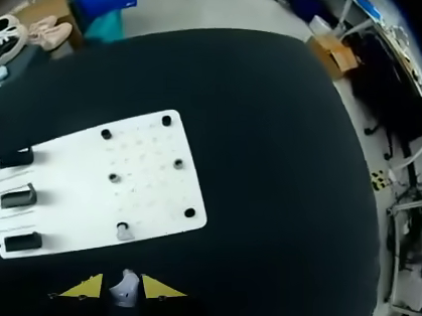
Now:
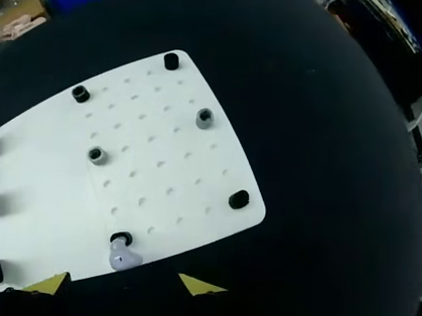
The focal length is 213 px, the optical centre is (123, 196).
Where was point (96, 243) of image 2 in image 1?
[108, 227]
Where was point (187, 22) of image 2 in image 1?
[186, 82]
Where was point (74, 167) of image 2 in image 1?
[97, 182]
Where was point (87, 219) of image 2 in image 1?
[103, 213]
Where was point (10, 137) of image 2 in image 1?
[53, 152]
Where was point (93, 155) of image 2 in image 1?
[111, 177]
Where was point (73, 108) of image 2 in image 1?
[100, 142]
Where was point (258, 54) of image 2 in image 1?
[230, 115]
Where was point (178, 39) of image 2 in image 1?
[176, 98]
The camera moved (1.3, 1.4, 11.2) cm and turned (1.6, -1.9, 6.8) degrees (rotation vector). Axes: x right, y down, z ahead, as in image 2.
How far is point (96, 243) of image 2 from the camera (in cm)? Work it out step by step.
In image 1: (108, 227)
Lens distortion: small
Without the rotation = (108, 227) rotated by (-1.6, 1.9, -6.8) degrees = (119, 234)
Disparity in x = 119 − 96 = 23 px
Pixels from centre = 119 − 123 = -4 px
Depth = (focal length × move right − pixels from centre × move ahead) ÷ disparity = (213 × 1.3 − (-4) × 11.2) ÷ 23 = (276.9 − (-44.8)) ÷ 23 = 321.7 ÷ 23 = 14.0 cm
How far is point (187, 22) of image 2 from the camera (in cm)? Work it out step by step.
In image 1: (186, 82)
Lens distortion: too large to triangulate
Estimated depth ≈ 16.4 cm
